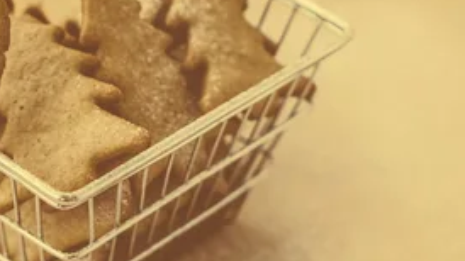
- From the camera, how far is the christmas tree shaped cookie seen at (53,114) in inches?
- 18.5in
